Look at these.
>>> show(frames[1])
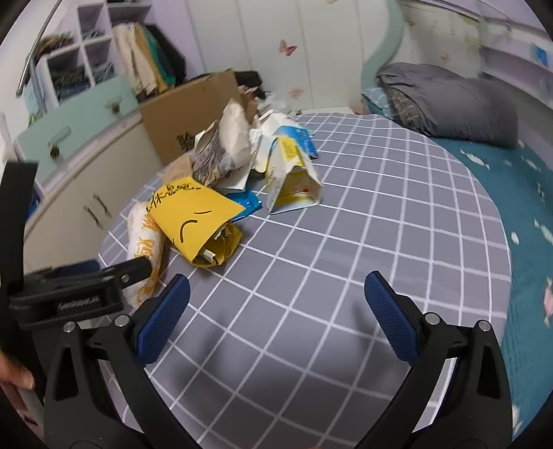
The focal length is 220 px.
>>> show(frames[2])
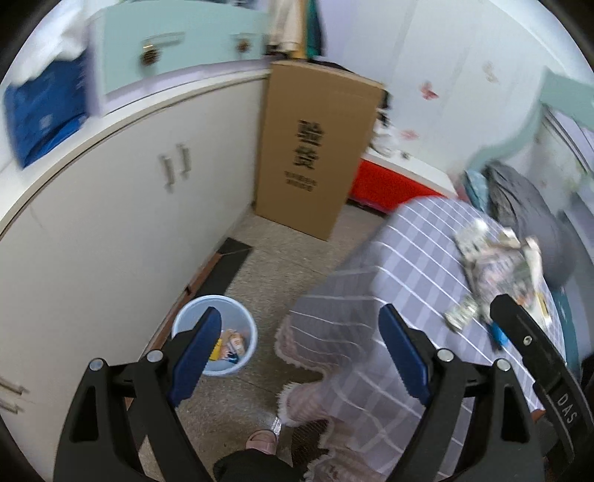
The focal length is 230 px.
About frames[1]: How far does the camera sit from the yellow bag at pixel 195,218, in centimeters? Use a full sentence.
Seen from the camera, the yellow bag at pixel 195,218 lies at a depth of 17.6 cm.
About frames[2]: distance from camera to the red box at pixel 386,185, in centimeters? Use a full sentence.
Looking through the camera, the red box at pixel 386,185 is about 125.6 cm away.
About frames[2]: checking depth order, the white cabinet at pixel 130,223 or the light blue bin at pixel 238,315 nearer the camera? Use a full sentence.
Of the two, the white cabinet at pixel 130,223 and the light blue bin at pixel 238,315, the one nearest the camera is the white cabinet.
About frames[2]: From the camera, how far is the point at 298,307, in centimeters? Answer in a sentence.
The camera's distance to the point at 298,307 comes out to 48.6 cm.
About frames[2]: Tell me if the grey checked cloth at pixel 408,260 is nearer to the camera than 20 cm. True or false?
false
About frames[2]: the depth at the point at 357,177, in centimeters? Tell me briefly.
The point at 357,177 is at a depth of 128.6 cm.
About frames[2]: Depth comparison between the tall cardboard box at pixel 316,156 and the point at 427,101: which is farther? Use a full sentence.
Between the tall cardboard box at pixel 316,156 and the point at 427,101, the one lying at greater depth is the point at 427,101.
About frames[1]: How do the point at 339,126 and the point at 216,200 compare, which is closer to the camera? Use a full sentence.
Of the point at 339,126 and the point at 216,200, the one in front from the camera's view is the point at 216,200.
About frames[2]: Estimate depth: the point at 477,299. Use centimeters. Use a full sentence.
From the lens, the point at 477,299 is about 23.0 cm away.
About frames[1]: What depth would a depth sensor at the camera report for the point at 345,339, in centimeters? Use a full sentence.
From where the picture was taken, the point at 345,339 is about 13.1 cm away.
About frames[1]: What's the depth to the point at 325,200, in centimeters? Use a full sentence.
Relative to the camera, the point at 325,200 sits at a depth of 23.7 cm.
